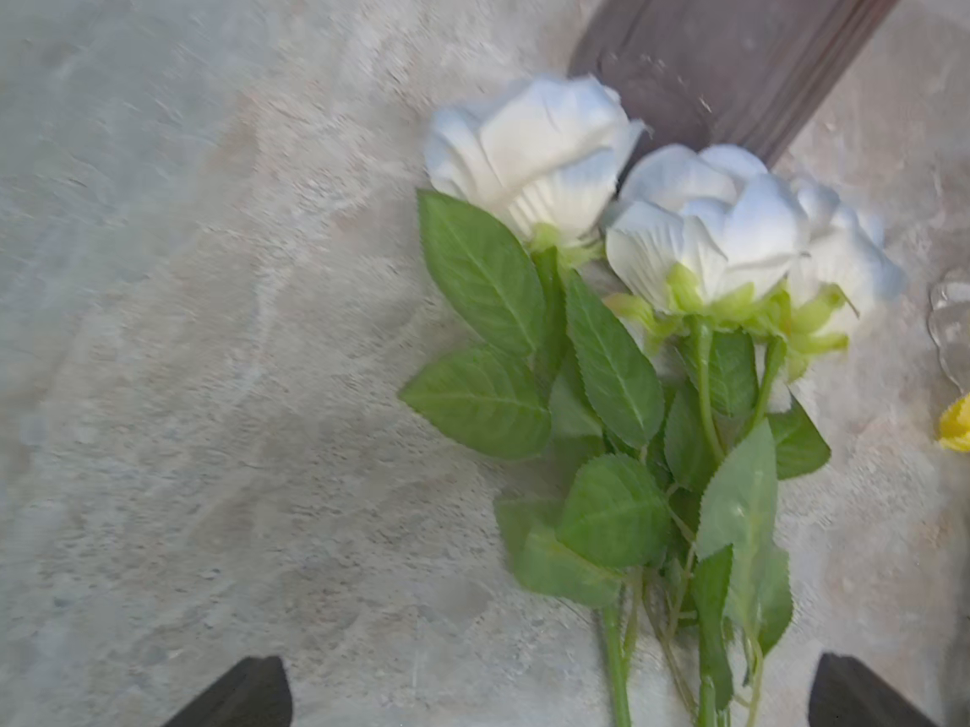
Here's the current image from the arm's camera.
Question: Is the bloom located at x=526, y=154 less than 9 in from the gripper's fingertips?
(a) No (b) Yes
Answer: b

